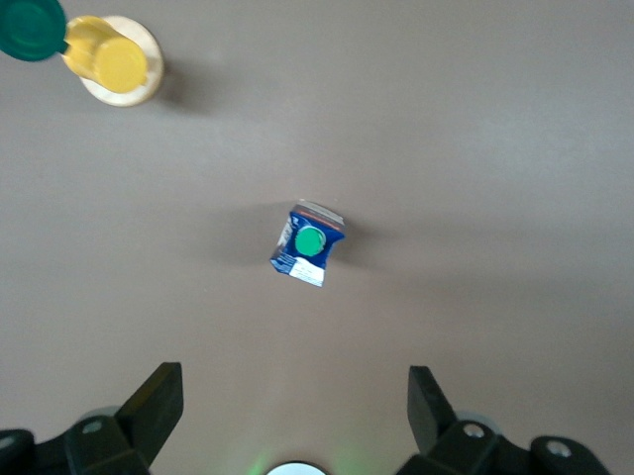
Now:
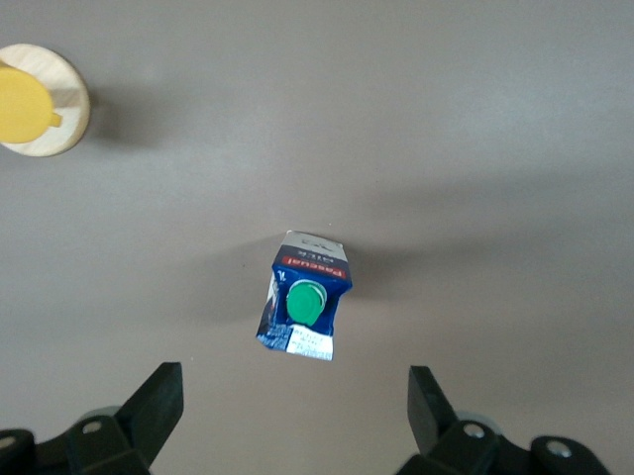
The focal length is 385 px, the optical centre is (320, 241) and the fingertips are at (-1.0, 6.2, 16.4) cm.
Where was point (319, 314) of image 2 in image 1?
[317, 252]
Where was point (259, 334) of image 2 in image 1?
[271, 259]
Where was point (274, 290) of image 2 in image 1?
[288, 232]
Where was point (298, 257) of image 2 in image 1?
[308, 212]
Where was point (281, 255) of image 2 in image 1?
[296, 208]
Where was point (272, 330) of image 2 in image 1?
[282, 257]
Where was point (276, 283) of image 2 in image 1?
[291, 226]
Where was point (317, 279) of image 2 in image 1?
[320, 228]
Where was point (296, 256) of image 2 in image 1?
[307, 212]
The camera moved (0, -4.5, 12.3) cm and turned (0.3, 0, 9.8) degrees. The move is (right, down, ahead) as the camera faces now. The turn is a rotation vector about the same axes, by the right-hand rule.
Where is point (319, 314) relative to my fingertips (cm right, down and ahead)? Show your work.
Match in image 1: (317, 252)
Lens distortion: small
With the camera's turn undone = (317, 252) rotated by (-0.3, 0, -9.8) degrees = (319, 254)
Parallax in y = 254 - 314 = -60 px
Pixels from centre = 254 - 241 = 13 px
Depth = (focal length · move down - pixels from centre · move ahead) / parallax = (385 · (-4.5) - 13 · 12.3) / (-60) = (-1732.5 - 159.9) / (-60) = -1892.4 / (-60) = 31.5 cm
Right of the camera = (x - centre x) · depth / focal length = (319 - 320) · 31.5 / 385 = -0.1 cm
Down from the camera = (y - centre y) · depth / focal length = (314 - 241) · 31.5 / 385 = 6.0 cm
Offset = (right, down, depth) - fingertips = (-0.1, 6.0, 31.5) - (-1.0, 6.2, 16.4) = (0.9, -0.2, 15.1) cm
Is that point where the fingertips would close? no
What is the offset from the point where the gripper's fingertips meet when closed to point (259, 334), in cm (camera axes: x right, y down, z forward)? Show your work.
Match in image 1: (271, 259)
Lens distortion: small
With the camera's turn undone = (271, 259) rotated by (-0.3, 0, -9.8) degrees = (275, 269)
Parallax in y = 269 - 334 = -65 px
Pixels from centre = 269 - 241 = 28 px
Depth = (focal length · move down - pixels from centre · move ahead) / parallax = (385 · (-4.5) - 28 · 12.3) / (-65) = (-1732.5 - 344.4) / (-65) = -2076.9 / (-65) = 32.0 cm
Right of the camera = (x - centre x) · depth / focal length = (259 - 320) · 32.0 / 385 = -5.1 cm
Down from the camera = (y - centre y) · depth / focal length = (334 - 241) · 32.0 / 385 = 7.7 cm
Offset = (right, down, depth) - fingertips = (-5.1, 7.7, 32.0) - (-1.0, 6.2, 16.4) = (-4.1, 1.5, 15.6) cm
Is that point where the fingertips would close? no
